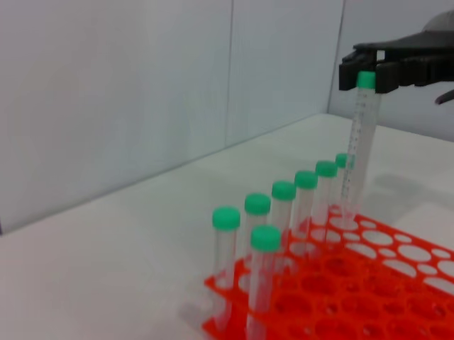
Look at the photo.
Output the position of the test tube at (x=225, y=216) relative to the camera: x, y, z in cm, axes x right, y up, z backward.
(0.3, -3.3, -32.0)

